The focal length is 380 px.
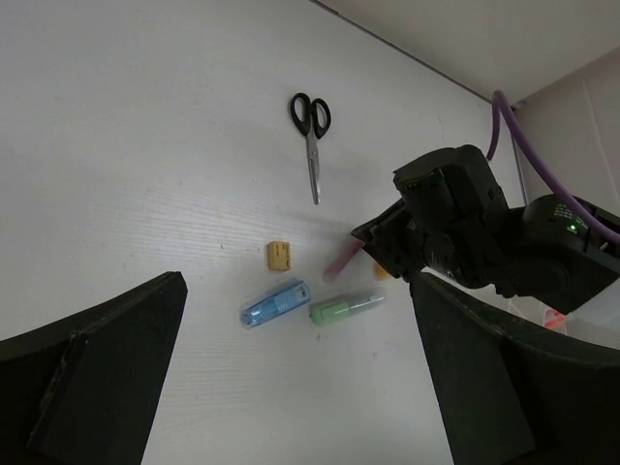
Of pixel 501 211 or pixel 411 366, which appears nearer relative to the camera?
pixel 501 211

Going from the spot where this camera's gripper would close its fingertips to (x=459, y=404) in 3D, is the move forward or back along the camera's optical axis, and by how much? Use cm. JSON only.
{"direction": "back", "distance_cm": 4.5}

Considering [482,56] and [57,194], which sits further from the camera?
[482,56]

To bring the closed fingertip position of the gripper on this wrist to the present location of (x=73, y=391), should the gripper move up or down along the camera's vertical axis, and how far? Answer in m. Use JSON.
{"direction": "down", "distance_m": 0.017}

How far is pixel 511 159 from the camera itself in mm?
843

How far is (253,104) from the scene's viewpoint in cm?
47.7

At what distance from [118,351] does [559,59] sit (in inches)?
36.94

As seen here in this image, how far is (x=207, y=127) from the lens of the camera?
0.432 meters

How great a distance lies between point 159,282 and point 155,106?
336mm

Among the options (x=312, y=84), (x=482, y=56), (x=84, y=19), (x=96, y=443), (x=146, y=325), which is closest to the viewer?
(x=96, y=443)

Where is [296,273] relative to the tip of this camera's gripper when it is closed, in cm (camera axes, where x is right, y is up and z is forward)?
(-1.3, -2.6, 30.1)

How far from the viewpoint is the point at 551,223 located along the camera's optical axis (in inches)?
11.00

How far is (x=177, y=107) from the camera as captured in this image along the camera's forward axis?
16.43 inches

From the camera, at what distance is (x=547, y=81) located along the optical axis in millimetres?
817

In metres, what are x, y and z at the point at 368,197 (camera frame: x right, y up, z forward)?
(0.081, 0.059, 0.551)

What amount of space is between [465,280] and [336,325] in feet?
0.589

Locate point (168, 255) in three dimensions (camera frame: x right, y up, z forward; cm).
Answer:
(-14.2, -1.7, 37.2)

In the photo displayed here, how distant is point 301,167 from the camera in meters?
0.495

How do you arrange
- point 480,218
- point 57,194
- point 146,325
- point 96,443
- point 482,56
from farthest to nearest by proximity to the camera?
point 482,56 > point 57,194 > point 480,218 > point 146,325 > point 96,443

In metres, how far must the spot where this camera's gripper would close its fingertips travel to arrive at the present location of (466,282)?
0.237

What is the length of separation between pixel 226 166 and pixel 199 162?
0.031 meters

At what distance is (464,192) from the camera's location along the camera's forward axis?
29.2 centimetres

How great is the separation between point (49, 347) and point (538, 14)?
0.835 metres

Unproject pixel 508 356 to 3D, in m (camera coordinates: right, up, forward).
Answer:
(0.041, -0.025, 0.078)

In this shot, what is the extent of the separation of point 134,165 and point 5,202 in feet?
0.359

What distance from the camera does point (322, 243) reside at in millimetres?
483

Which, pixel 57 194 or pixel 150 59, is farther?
pixel 150 59
